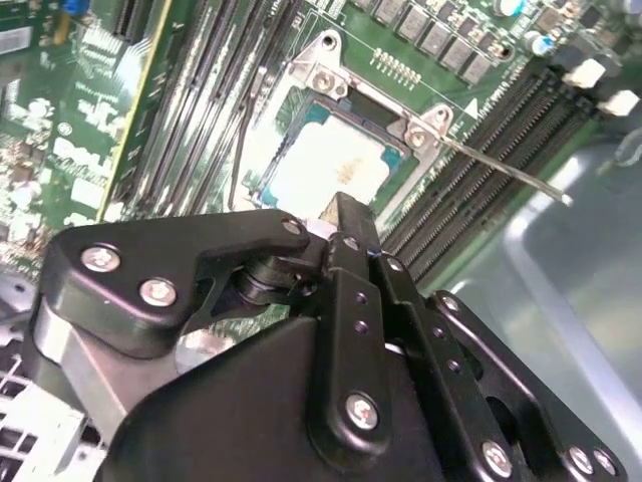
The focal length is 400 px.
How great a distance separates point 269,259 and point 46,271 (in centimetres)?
5.2

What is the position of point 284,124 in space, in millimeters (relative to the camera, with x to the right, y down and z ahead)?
(-15, -49, 171)

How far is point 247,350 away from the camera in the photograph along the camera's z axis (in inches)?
2.81

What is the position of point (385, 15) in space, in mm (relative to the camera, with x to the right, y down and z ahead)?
(24, -82, 145)

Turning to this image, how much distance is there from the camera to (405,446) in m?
0.069

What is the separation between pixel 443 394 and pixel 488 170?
0.135m

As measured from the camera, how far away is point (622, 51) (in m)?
0.156

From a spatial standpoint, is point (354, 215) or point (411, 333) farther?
point (354, 215)

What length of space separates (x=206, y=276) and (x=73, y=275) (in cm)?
3.1

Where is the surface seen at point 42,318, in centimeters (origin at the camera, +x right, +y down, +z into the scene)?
(-4.7, 1.4, 6.7)

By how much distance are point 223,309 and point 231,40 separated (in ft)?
0.353

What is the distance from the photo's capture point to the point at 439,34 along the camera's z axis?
0.146 meters

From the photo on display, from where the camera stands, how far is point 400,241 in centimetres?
20.6

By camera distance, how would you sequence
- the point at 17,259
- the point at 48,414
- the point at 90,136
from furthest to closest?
the point at 48,414 > the point at 17,259 > the point at 90,136

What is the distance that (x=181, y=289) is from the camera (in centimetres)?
7.1

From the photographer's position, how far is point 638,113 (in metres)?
0.160

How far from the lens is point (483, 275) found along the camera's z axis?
202 millimetres

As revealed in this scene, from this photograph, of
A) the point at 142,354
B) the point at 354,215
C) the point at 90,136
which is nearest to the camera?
the point at 142,354

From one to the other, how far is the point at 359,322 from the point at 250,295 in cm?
3.6

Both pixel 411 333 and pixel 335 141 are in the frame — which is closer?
pixel 411 333

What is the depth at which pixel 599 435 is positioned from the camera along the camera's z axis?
0.408 feet

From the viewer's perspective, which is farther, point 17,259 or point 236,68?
point 17,259

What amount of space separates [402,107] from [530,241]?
0.288ft
